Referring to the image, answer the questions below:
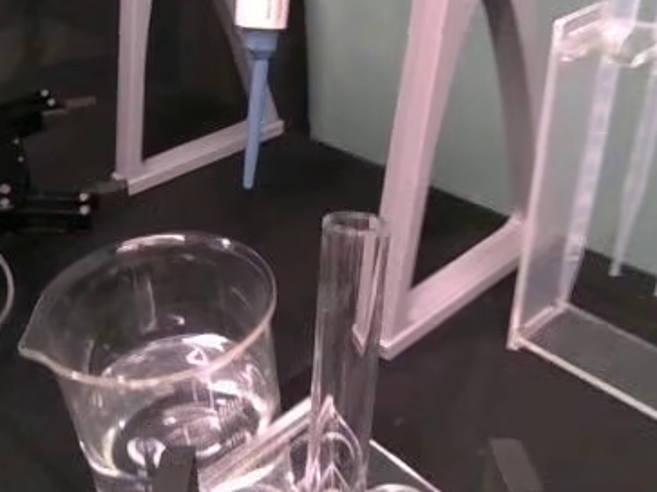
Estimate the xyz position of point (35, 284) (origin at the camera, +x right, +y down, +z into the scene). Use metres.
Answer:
(-0.201, 0.027, 0.479)

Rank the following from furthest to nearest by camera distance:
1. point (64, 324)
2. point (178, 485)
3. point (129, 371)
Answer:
point (129, 371) → point (64, 324) → point (178, 485)

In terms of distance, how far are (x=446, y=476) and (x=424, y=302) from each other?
11.8 centimetres

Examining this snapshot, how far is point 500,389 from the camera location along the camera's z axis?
1.283ft

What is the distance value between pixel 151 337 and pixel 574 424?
21.7 cm

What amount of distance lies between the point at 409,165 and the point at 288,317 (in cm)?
14.5

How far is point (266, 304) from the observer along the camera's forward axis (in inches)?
11.26

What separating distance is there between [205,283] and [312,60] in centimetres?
77.2

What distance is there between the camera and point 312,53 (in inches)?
40.31

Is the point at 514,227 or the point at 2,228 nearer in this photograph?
the point at 2,228

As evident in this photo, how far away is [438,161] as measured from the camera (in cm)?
95.6

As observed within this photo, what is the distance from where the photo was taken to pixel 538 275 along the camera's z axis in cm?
40.1

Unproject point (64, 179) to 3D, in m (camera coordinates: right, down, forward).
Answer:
(-0.226, -0.056, 0.595)

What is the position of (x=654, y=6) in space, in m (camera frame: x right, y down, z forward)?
(0.304, -0.225, 0.677)

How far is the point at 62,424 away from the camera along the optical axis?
14.90 inches

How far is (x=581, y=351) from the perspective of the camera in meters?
0.40

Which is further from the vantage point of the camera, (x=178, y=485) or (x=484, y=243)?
(x=484, y=243)

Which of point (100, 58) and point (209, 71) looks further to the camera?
point (209, 71)

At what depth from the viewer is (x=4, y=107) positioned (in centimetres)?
42.5

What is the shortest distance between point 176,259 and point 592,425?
22.5 centimetres

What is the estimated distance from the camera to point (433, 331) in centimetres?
43.2

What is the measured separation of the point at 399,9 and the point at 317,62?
0.18m

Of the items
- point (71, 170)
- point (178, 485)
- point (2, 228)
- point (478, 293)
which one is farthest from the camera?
point (71, 170)
